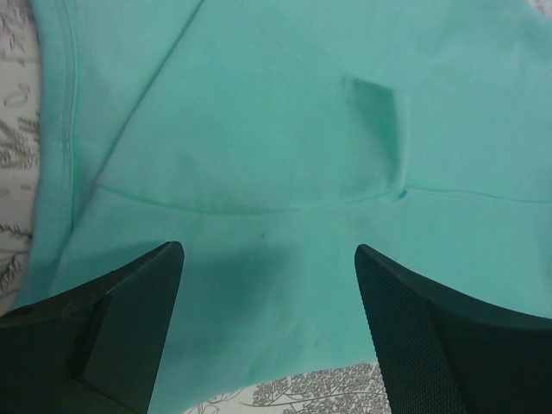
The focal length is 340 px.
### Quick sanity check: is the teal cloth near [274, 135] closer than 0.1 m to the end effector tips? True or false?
true

